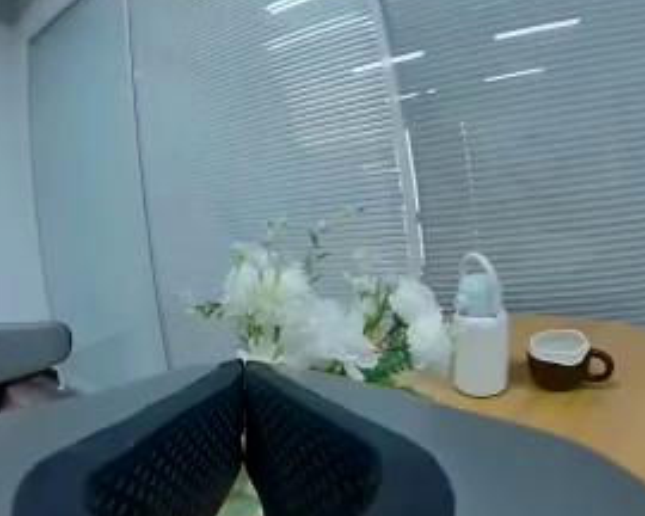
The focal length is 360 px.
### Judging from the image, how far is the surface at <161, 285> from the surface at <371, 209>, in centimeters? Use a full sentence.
A straight line from the surface at <161, 285> to the surface at <371, 209> would be 94 cm long.

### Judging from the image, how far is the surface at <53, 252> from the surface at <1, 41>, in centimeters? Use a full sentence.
A straight line from the surface at <53, 252> to the surface at <1, 41> would be 149 cm long.

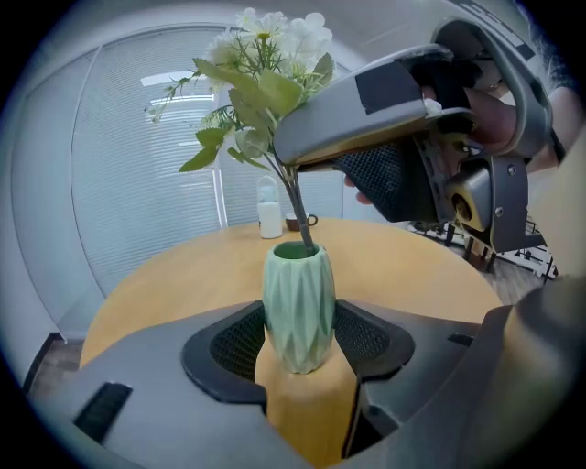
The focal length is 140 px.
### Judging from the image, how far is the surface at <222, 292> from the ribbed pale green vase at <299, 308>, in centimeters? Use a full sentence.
A straight line from the surface at <222, 292> to the ribbed pale green vase at <299, 308> would be 21 cm long.

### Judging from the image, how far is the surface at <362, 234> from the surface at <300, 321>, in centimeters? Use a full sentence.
A straight line from the surface at <362, 234> to the surface at <300, 321> would be 48 cm long.

